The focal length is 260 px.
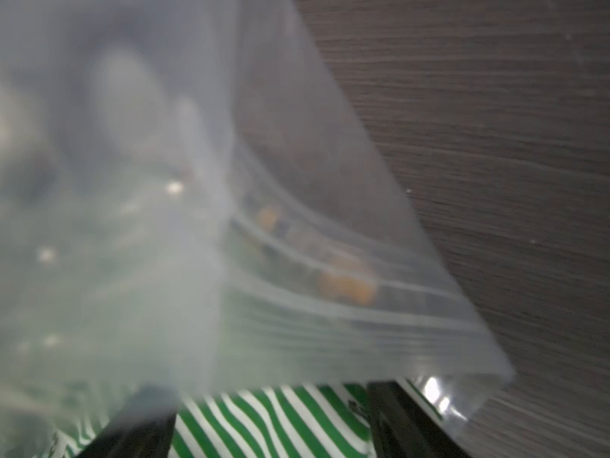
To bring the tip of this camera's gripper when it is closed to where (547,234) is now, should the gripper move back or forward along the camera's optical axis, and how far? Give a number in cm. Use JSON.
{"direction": "forward", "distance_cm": 2.3}

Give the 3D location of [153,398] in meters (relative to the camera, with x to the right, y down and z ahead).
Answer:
(-0.044, 0.046, 0.071)

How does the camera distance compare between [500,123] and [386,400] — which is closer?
[386,400]

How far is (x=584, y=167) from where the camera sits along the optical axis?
4.56 inches

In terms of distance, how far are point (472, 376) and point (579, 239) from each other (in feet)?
0.224

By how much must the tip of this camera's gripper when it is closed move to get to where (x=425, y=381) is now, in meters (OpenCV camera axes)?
(0.062, 0.014, 0.028)

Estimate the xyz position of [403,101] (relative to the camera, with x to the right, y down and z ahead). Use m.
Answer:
(0.049, -0.061, 0.136)

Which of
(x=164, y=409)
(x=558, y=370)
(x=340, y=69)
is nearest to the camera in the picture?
(x=164, y=409)

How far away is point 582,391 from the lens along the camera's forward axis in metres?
0.111

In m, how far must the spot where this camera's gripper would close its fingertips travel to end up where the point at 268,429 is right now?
0.055

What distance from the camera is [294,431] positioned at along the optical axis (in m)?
0.124

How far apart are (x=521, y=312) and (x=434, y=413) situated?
2.90 inches

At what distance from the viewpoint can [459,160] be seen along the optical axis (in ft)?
0.420

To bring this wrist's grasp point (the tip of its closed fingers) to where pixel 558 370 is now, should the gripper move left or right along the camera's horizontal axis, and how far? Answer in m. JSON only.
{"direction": "right", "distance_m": 0.110}

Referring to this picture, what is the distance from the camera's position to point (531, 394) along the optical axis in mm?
115

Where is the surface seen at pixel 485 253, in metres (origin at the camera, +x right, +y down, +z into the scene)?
(0.080, 0.011, 0.123)

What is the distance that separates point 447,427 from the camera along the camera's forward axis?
0.069 m

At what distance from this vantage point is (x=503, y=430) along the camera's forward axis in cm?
11.7

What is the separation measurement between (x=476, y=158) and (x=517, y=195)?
23 millimetres

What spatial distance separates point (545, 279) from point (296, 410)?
0.123 m

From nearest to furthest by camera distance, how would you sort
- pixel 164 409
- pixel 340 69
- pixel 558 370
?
1. pixel 164 409
2. pixel 558 370
3. pixel 340 69

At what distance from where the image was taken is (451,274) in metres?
0.126

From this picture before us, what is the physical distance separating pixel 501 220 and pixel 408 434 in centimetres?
9.5

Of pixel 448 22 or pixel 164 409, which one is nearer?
pixel 164 409

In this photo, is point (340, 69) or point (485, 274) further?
point (340, 69)

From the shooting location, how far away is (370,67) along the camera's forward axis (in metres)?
0.142

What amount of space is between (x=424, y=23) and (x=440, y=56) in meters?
0.019
